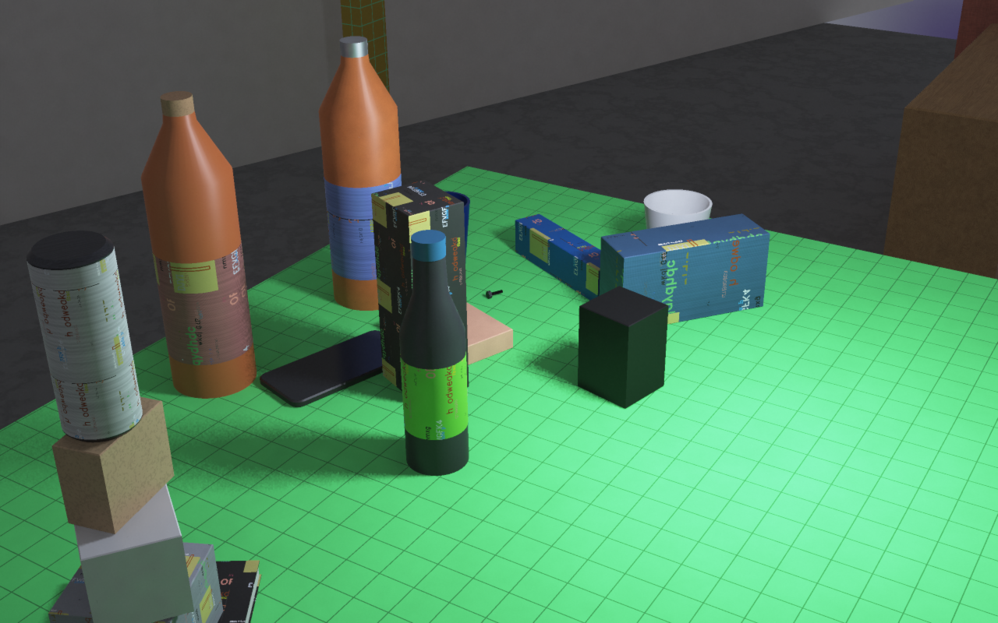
How far is the bottle at pixel (433, 365) from the box at pixel (622, 346)? Use m.
0.22 m
How far is the spot at (148, 260) from the spot at (653, 366)? Use m.
2.47 m
How far is the spot at (594, 322) from the spot at (612, 252)? Use m.
0.16 m
How far is the spot at (689, 231) from the spot at (706, 228)? Use m.
0.02 m
Depth reading at the bottle at pixel (433, 365)? Use m.
1.10 m
Depth of the spot at (689, 231) from the viewer? Use m.
1.41 m
What's the camera depth reading for the box at pixel (622, 346)? Use m.
1.22 m
What distance is the spot at (706, 228) from the camera at? Use m.
1.42 m
